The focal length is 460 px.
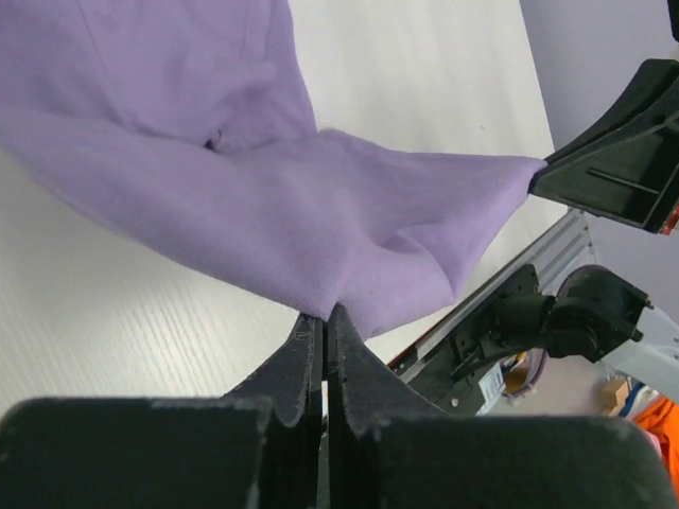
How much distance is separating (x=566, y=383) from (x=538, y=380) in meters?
0.085

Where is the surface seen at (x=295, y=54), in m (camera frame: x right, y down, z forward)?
(-0.037, -0.165, 0.379)

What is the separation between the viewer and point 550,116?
0.739 m

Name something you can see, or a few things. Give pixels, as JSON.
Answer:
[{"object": "cloth", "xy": [296, 211]}]

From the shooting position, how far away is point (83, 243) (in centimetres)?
27.7

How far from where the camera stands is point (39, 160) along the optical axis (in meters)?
0.233

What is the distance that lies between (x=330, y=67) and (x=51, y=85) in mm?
236

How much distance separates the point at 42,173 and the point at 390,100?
0.335m

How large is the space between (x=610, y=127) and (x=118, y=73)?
0.309 meters

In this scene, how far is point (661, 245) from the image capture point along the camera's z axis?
0.713 m

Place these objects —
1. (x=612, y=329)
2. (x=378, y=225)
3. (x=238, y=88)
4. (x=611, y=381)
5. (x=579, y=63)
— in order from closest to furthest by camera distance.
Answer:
(x=378, y=225) → (x=238, y=88) → (x=612, y=329) → (x=579, y=63) → (x=611, y=381)

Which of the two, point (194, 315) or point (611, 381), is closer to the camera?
point (194, 315)

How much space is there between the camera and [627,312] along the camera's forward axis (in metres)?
0.452

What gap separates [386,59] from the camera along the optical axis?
18.48 inches

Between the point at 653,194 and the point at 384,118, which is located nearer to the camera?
the point at 653,194

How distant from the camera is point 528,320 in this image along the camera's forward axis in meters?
0.518

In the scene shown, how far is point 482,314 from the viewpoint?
1.768 ft

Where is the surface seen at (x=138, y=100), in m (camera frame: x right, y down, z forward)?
(-0.128, -0.098, 0.289)
